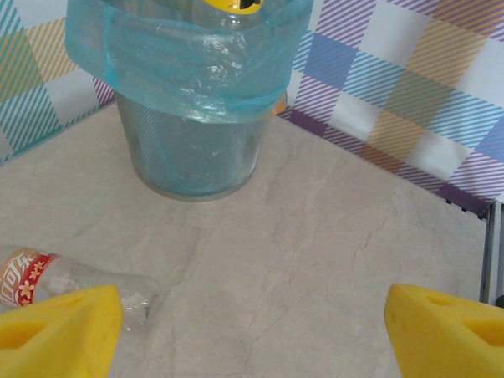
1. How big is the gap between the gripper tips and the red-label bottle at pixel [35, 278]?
roughly 0.342 meters
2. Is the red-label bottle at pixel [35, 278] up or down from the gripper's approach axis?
down
